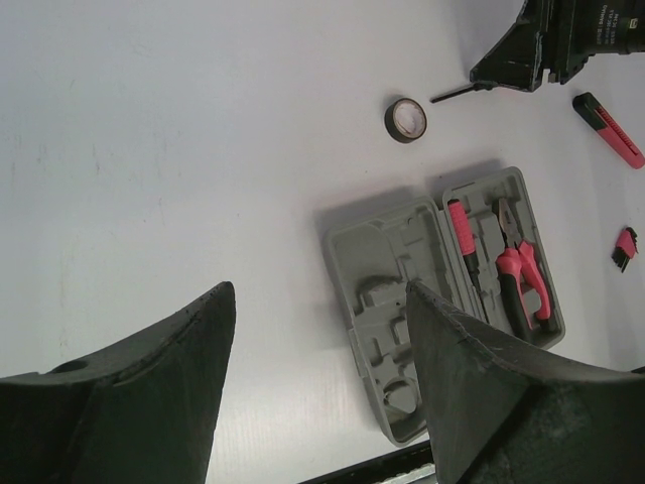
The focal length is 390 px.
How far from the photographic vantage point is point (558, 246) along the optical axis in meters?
0.48

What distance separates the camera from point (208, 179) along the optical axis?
308mm

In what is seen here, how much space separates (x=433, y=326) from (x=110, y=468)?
0.275 feet

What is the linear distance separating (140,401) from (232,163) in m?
0.26

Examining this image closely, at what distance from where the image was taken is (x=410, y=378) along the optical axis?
357 millimetres

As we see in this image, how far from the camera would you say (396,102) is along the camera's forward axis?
37.7cm

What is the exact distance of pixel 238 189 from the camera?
31.7 centimetres

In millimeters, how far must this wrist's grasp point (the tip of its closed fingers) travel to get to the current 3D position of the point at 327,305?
196

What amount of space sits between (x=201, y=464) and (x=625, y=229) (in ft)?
2.06

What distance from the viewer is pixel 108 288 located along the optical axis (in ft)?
0.90

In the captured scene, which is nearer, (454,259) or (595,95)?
(454,259)

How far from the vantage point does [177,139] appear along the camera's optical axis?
30.0 centimetres

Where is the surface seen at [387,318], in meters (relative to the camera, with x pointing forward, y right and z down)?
(0.354, 0.056, 0.068)

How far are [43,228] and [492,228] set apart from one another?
1.283 ft

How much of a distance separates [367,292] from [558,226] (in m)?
0.29

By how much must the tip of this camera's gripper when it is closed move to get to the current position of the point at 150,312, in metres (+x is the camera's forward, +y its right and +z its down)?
(0.134, -0.125, 0.032)

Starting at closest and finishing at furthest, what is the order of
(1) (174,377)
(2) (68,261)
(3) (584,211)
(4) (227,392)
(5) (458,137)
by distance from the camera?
(1) (174,377) → (2) (68,261) → (4) (227,392) → (5) (458,137) → (3) (584,211)

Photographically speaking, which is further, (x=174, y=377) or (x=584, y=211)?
(x=584, y=211)

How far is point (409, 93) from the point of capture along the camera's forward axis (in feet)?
1.31

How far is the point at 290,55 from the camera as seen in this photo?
0.35 metres

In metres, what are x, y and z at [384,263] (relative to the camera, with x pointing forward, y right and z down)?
(0.363, 0.055, 0.019)

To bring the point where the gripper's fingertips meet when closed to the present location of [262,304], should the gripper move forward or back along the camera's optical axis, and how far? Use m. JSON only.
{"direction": "forward", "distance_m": 0.169}

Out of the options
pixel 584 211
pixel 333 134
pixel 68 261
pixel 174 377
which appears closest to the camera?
pixel 174 377

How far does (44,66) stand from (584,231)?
586mm

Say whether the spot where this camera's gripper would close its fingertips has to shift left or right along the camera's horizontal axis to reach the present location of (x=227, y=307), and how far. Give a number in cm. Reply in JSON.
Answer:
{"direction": "left", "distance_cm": 3.2}

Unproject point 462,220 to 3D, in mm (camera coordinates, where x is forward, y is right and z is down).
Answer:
(382, 133, -22)
